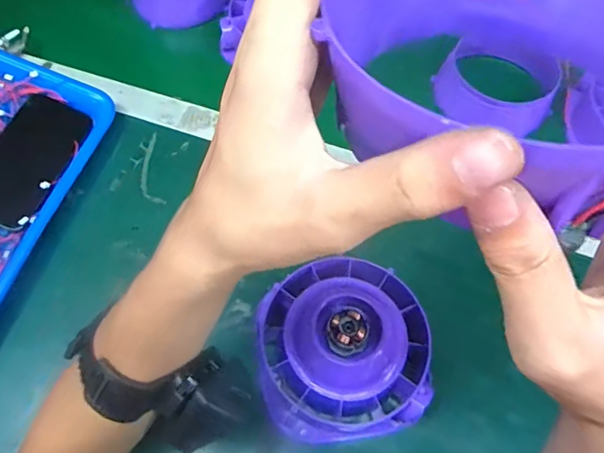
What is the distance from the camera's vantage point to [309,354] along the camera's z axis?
38.1 cm

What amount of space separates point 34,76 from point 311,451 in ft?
1.489

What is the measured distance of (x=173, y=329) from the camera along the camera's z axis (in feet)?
0.742

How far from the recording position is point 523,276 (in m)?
0.143

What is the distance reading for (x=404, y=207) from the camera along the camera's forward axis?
13.2 centimetres

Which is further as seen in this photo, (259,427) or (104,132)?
(104,132)

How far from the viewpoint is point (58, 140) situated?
1.605ft

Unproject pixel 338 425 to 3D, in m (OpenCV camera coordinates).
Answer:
(0.029, 0.158, 0.406)

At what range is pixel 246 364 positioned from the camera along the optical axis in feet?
1.377

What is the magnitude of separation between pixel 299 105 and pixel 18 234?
41.4 centimetres

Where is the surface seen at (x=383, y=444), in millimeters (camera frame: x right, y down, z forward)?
(65, 174, 407)

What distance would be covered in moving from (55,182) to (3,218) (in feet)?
0.183

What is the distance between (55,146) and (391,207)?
45.1 cm

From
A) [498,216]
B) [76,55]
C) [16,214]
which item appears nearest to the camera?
[498,216]

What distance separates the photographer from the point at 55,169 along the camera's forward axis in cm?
47.8

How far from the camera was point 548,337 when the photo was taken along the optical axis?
0.480 ft

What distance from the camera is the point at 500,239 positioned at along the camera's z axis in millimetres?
142

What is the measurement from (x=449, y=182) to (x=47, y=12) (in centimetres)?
84.0

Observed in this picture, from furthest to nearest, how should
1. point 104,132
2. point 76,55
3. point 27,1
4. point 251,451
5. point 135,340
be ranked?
point 76,55
point 27,1
point 104,132
point 251,451
point 135,340

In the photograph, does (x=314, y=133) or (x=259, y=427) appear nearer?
(x=314, y=133)

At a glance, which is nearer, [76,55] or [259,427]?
[259,427]

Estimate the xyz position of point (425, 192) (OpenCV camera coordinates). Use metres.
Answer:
(0.032, -0.009, 0.128)

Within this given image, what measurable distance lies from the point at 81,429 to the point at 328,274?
20.8cm
